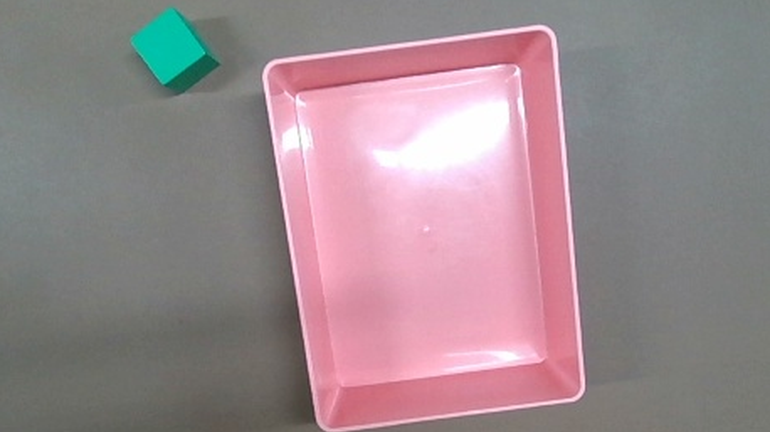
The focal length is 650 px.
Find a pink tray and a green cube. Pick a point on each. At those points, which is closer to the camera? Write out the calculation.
Pink tray: pixel (424, 170), depth ≈ 63.8 cm
Green cube: pixel (177, 56), depth ≈ 56.9 cm
Comparison: 56.9 < 63.8
Closer to the camera: green cube
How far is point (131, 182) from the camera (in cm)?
63.5
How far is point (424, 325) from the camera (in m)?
0.666
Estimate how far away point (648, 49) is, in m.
0.620
